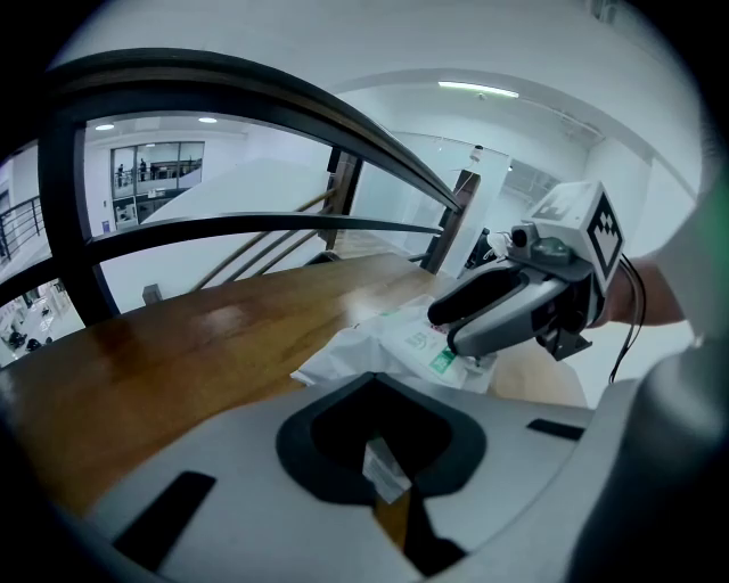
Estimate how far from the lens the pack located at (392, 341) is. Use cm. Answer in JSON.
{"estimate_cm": 13.7}
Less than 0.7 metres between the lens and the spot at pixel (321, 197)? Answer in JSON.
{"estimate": false}
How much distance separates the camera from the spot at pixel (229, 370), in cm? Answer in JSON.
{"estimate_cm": 10.9}
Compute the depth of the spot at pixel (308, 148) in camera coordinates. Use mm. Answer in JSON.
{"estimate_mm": 2315}
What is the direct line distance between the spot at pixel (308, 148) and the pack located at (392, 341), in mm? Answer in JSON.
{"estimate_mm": 3402}
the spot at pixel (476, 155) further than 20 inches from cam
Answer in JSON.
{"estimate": true}
